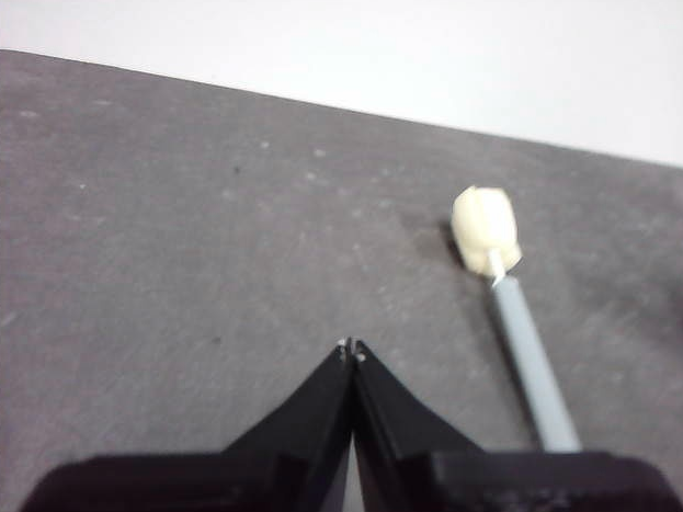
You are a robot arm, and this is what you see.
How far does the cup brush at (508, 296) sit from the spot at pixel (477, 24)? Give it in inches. 19.8
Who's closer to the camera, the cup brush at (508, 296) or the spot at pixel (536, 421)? spot at pixel (536, 421)
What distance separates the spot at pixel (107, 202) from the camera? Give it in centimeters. 40.8
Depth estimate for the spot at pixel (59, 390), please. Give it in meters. 0.253
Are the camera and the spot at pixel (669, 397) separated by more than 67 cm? no
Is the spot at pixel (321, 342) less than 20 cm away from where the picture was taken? no
